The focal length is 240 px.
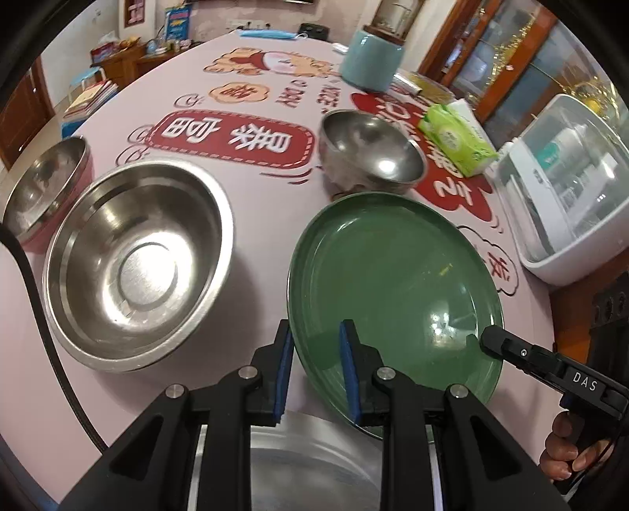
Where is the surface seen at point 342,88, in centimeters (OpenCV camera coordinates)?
(5.5, -33.6, 36.3)

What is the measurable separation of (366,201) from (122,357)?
187mm

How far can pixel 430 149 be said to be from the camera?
1.108ft

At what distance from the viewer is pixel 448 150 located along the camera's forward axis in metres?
0.329

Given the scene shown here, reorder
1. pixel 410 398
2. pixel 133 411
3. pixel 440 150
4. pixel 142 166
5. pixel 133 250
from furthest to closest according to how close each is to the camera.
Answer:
pixel 440 150 → pixel 133 250 → pixel 142 166 → pixel 133 411 → pixel 410 398

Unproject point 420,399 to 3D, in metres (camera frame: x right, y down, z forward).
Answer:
(0.033, 0.041, 0.061)

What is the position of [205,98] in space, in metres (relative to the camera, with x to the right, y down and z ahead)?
(-0.160, -0.249, 0.268)

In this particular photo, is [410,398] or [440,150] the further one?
[440,150]

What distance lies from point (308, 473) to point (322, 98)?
0.459m

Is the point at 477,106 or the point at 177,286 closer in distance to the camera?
the point at 177,286

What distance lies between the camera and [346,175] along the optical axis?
0.192 meters

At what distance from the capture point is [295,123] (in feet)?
0.904

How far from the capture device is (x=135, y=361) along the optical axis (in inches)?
3.63

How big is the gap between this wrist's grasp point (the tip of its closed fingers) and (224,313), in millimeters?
72

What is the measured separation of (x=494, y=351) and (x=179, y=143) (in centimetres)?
36.4

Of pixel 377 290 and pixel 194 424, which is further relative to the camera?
pixel 377 290

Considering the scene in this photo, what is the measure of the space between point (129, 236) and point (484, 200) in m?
0.482

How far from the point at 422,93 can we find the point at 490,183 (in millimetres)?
314

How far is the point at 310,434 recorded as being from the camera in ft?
0.400

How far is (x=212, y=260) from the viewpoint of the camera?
14.0cm

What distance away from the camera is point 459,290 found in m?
0.163

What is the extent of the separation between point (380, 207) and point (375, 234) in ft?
0.076

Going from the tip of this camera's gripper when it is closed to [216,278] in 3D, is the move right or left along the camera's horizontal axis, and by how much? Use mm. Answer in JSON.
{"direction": "left", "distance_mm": 52}

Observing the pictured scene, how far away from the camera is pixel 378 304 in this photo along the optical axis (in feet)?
0.482

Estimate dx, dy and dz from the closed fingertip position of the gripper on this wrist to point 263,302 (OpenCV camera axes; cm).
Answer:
(-3.7, -0.8, 4.4)

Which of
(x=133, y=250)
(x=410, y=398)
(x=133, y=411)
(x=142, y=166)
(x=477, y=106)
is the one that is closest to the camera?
(x=410, y=398)

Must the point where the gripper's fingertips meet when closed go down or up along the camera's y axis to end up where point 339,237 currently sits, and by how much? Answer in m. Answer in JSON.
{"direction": "up", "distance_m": 0.054}
